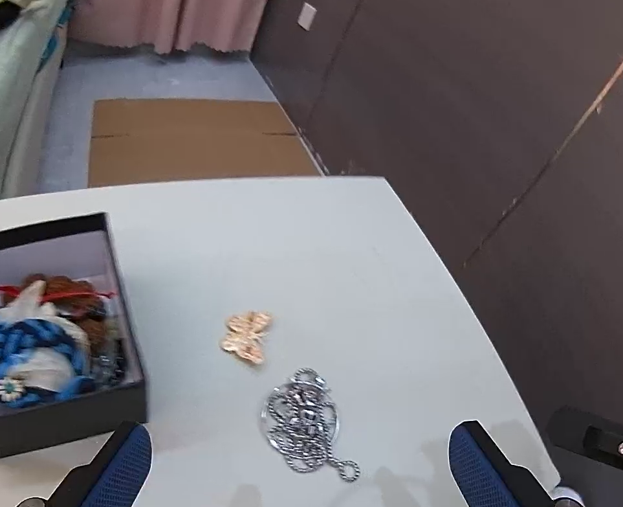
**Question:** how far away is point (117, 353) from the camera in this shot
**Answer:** Approx. 20.7 cm.

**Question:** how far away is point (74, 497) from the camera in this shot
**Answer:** Approx. 6.1 cm.

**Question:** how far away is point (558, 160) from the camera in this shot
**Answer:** Approx. 56.7 cm.

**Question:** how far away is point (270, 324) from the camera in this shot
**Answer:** Approx. 27.1 cm.

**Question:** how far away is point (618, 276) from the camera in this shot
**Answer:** Approx. 48.3 cm.

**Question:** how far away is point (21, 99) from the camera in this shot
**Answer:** Approx. 50.7 cm.

